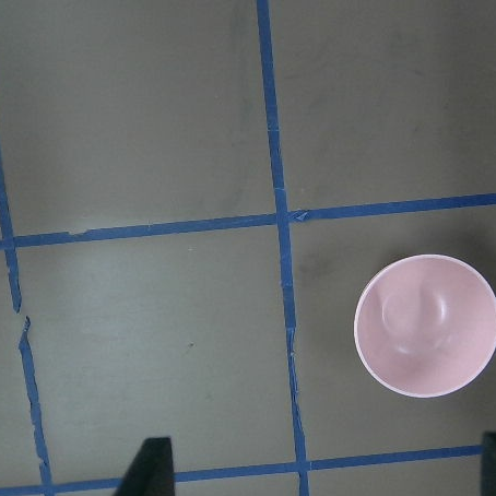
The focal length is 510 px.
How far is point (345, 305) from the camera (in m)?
0.47
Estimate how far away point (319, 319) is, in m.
0.47
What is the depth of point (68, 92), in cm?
43.2
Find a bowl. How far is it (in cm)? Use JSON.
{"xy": [426, 323], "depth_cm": 46.8}
